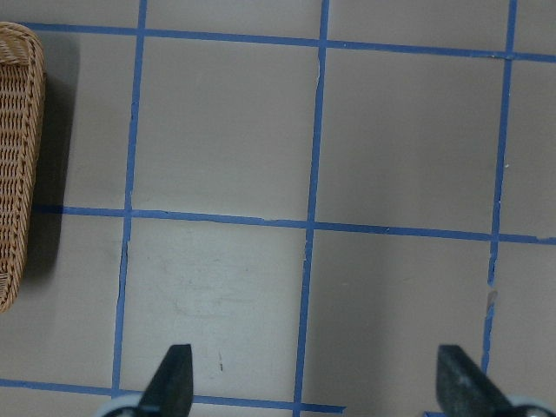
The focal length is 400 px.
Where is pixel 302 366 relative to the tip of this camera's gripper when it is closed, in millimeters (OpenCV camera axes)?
(17, 147, 368)

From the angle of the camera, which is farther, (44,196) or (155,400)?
(44,196)

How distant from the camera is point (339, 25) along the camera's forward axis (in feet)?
1.733

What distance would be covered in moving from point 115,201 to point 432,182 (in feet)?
1.367

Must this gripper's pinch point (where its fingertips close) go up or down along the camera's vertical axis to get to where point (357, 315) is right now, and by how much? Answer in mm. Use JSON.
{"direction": "down", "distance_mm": 81}

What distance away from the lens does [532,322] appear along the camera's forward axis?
20.68 inches

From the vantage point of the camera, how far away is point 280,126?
1.735 ft

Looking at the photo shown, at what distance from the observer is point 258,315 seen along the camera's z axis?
1.735ft

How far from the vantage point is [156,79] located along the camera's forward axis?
1.740 ft

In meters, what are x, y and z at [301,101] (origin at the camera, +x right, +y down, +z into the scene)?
(0.027, -0.143, 0.529)

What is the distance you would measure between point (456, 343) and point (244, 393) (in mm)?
285

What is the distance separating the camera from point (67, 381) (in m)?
0.531

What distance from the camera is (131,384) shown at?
530mm

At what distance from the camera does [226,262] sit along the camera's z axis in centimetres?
52.9

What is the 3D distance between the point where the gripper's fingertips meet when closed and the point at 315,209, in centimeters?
37.4

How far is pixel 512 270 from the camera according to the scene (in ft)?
1.724

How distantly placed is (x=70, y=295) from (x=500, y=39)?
2.157ft

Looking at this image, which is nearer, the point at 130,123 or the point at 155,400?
the point at 155,400

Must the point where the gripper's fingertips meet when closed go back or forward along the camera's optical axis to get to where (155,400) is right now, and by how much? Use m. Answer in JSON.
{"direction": "back", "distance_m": 0.050}

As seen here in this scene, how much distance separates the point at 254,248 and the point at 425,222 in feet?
0.743

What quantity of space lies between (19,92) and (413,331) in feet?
1.979

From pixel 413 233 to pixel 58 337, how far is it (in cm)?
48.6

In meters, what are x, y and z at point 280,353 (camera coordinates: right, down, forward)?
(0.000, 0.188, 0.528)

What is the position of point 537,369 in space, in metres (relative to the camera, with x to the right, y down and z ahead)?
(0.337, 0.209, 0.525)
